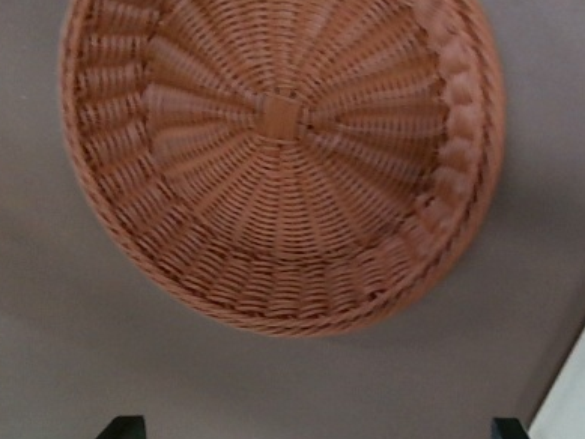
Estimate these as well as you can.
<question>depth from camera for pixel <471, 308>
In millimetres, please.</question>
<answer>Pixel <471, 308> appears at a camera distance of 417 mm.</answer>
<question>Which is nearer in depth, pixel <360, 185> or pixel <17, 160>?</question>
<answer>Depth-wise, of pixel <360, 185> and pixel <17, 160>, the nearer is pixel <360, 185>.</answer>
<question>How far does pixel <179, 229> sit from pixel <417, 355>? In millimetres, please.</question>
<answer>Pixel <179, 229> lies at a distance from pixel <417, 355> of about 205 mm.</answer>
<question>What's the z-distance of pixel <373, 188> from the camera? In millimetres, please.</question>
<answer>The distance from the camera to pixel <373, 188> is 401 mm.</answer>
<question>If you stretched a string from pixel <297, 299> straight to pixel <373, 188>, how long would it be? In millimetres, please.</question>
<answer>In the real scene, pixel <297, 299> and pixel <373, 188> are separated by 97 mm, point to point.</answer>
<question>What's the straight distance from pixel <360, 185> over to pixel <17, 160>? In millimetres, please.</question>
<answer>The Euclidean distance from pixel <360, 185> to pixel <17, 160> measures 291 mm.</answer>
<question>Compute the depth of pixel <179, 229> in camera coordinates. In millimetres, please.</question>
<answer>The scene depth at pixel <179, 229> is 449 mm.</answer>
